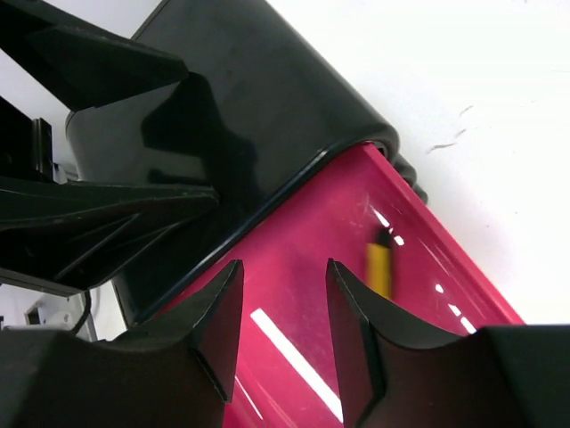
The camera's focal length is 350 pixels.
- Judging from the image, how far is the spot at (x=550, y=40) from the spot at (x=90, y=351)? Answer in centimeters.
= 39.3
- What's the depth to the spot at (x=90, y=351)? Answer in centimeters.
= 4.0
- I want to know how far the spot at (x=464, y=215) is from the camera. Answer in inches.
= 11.7
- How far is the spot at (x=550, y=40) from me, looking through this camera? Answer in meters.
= 0.297
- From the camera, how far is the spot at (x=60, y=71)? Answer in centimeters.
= 19.6
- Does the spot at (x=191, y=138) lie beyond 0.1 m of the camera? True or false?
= true
